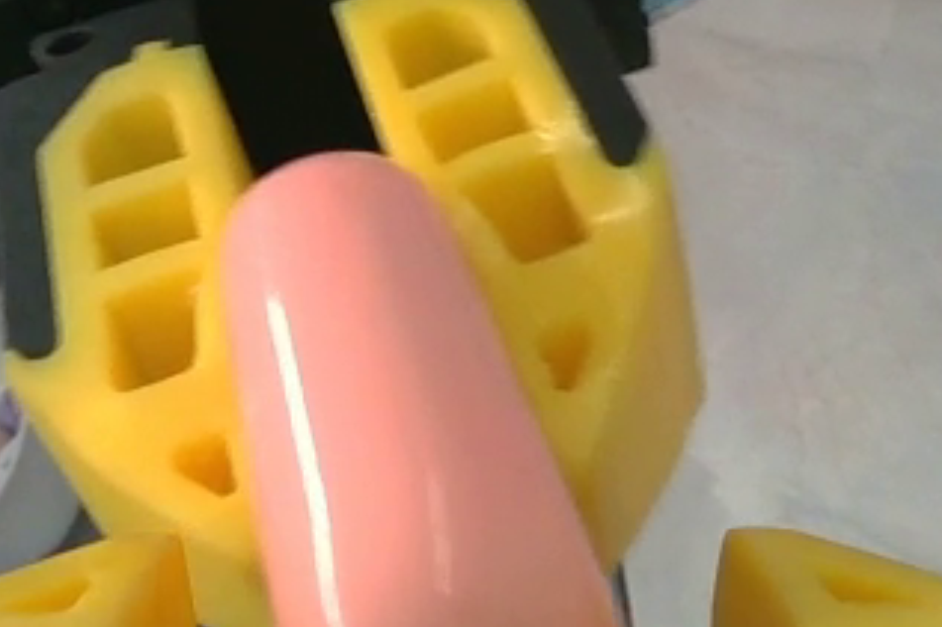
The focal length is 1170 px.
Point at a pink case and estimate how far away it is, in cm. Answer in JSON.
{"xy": [417, 536], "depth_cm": 6.8}
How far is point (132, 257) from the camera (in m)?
0.119
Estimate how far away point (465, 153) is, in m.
0.115
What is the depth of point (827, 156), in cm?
54.0
